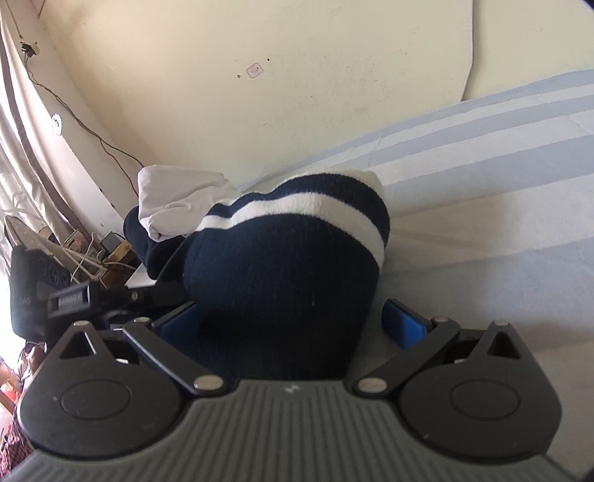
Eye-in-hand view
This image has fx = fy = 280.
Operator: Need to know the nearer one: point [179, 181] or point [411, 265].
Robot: Point [411, 265].
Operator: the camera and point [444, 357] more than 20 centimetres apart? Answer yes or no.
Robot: No.
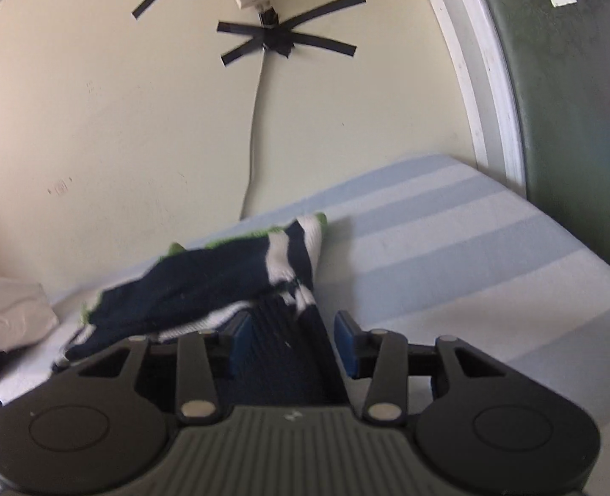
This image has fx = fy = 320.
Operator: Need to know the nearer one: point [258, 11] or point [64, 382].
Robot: Point [64, 382].
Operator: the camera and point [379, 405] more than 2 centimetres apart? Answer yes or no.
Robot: Yes.
